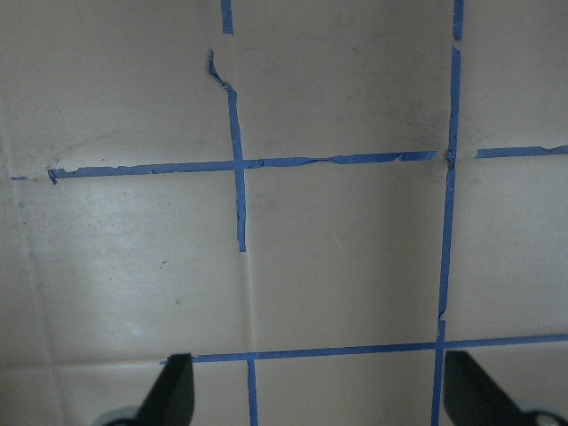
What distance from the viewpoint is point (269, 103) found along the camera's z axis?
435 millimetres

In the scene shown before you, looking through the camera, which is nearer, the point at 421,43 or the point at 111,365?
the point at 421,43

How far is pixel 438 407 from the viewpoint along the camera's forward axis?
0.536 meters

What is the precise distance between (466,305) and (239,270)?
0.918ft

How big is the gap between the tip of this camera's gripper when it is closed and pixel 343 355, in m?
0.377

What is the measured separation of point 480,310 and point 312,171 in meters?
0.271

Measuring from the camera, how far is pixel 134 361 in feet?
1.654

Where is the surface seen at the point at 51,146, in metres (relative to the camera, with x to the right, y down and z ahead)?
(-0.255, -0.068, 0.439)

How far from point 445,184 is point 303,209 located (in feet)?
0.531

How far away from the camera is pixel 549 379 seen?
0.531m

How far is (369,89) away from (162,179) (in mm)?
244

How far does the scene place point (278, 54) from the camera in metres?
0.424

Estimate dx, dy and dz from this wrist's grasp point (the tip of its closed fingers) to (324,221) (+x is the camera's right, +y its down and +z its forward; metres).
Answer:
(0.029, -0.047, 0.309)

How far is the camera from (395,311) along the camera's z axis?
49.9 centimetres

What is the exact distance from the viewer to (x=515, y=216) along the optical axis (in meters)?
0.475

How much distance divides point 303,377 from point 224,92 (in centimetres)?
35.6

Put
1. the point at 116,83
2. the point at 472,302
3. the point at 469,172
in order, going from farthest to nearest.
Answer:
the point at 472,302 → the point at 469,172 → the point at 116,83

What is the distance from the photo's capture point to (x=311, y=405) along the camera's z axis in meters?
0.528

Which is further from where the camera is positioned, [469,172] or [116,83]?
[469,172]

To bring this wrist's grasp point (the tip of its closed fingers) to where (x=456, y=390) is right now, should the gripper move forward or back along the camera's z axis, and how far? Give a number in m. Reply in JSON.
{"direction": "back", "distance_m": 0.024}

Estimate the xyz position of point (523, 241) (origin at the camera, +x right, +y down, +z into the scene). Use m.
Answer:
(0.276, 0.037, 0.483)

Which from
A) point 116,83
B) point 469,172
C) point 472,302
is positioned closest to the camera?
point 116,83

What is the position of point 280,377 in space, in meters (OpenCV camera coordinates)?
(-0.012, 0.211, 0.516)

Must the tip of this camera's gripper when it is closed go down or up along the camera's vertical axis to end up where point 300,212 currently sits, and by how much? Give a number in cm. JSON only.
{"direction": "up", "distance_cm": 5.7}

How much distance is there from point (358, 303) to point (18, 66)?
0.453m

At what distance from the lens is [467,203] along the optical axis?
469 millimetres

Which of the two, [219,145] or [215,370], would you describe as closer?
[219,145]
